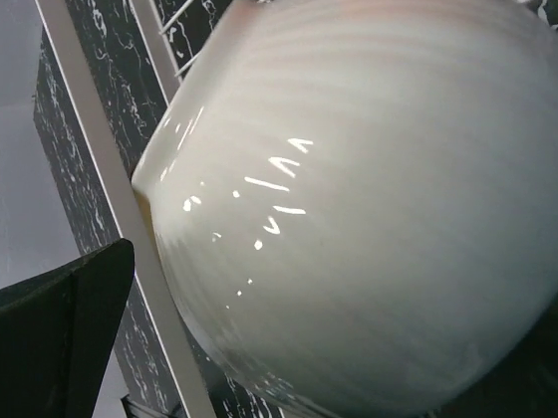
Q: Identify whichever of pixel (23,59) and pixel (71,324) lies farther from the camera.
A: pixel (23,59)
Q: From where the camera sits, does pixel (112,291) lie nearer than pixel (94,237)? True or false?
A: True
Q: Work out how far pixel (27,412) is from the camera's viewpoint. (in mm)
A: 79
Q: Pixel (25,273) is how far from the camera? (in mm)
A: 839
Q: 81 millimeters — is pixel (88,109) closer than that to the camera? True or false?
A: False
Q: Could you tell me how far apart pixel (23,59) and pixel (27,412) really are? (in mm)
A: 880
